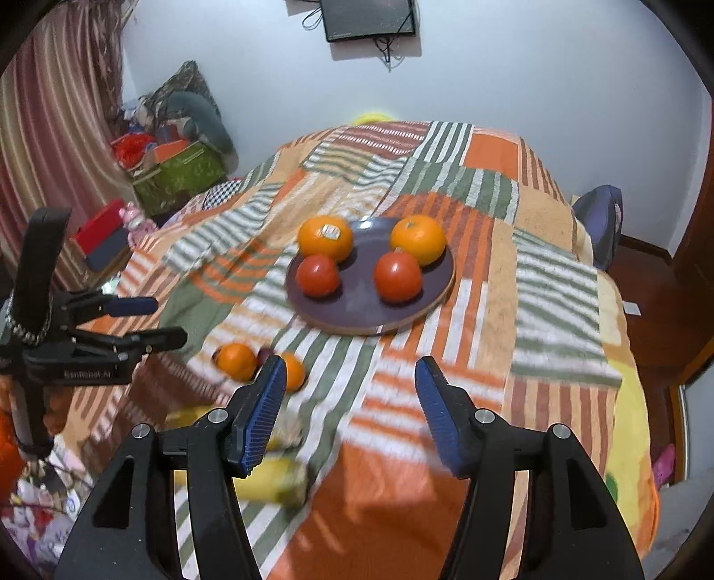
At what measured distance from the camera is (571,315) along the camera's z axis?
22.6 cm

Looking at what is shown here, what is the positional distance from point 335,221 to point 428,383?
0.26 metres

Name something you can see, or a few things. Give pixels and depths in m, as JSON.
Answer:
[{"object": "stickered orange", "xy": [325, 237], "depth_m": 0.301}, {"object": "striped patchwork blanket", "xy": [469, 312], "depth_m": 0.242}, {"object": "round dark purple plate", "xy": [357, 307], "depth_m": 0.284}]

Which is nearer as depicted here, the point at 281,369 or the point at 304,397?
the point at 281,369

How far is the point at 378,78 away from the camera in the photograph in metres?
0.97

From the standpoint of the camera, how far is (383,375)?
0.22 metres

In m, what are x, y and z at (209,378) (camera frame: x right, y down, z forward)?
(-0.137, 0.082, 0.240)

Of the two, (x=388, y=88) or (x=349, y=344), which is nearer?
(x=349, y=344)

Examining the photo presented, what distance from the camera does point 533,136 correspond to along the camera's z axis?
924 millimetres

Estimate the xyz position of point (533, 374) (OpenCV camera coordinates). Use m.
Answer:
(0.165, 0.070, 0.199)

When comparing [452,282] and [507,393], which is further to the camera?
[452,282]

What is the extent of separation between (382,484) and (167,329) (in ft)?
0.62

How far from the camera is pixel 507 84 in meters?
0.79

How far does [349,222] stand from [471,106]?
43.29 inches

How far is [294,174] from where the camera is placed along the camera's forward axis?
0.48m

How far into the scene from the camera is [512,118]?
907mm

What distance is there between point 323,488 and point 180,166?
1.61m

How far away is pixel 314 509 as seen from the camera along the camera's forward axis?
14.5cm
